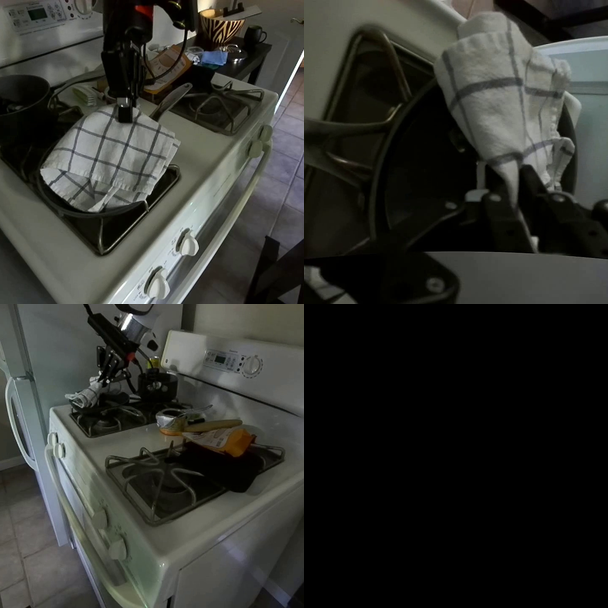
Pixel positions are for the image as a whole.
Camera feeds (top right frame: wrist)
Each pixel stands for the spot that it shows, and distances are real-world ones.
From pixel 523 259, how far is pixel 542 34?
5.291 ft

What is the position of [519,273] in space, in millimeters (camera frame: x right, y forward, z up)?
(16, 77, -30)

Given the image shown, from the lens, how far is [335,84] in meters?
0.244

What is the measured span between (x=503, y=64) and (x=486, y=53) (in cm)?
1.0

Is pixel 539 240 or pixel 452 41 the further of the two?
pixel 452 41

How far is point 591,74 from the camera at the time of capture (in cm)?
45.2

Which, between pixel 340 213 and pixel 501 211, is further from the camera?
pixel 340 213

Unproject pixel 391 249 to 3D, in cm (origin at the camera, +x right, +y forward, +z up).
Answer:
(-2.0, 9.4, -3.0)

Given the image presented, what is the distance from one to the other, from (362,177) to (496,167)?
0.089 m

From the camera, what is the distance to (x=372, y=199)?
0.189 metres

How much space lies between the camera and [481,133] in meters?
0.157

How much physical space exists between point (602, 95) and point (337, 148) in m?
0.362

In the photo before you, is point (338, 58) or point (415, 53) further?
point (415, 53)

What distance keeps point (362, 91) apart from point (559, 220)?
0.203m

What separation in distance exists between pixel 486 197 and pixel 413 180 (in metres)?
0.116

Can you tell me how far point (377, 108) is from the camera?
271 mm

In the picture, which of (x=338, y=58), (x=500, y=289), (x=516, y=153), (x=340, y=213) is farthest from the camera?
(x=340, y=213)

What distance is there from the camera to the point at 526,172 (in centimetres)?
15.5

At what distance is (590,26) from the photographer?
1459 millimetres

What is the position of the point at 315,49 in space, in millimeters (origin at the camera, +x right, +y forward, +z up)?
(-105, 231, 77)

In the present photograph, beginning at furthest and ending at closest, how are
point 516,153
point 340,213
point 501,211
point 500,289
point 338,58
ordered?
point 340,213 > point 338,58 > point 516,153 > point 501,211 > point 500,289

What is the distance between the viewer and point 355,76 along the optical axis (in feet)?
0.830

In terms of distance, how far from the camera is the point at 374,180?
0.618 ft
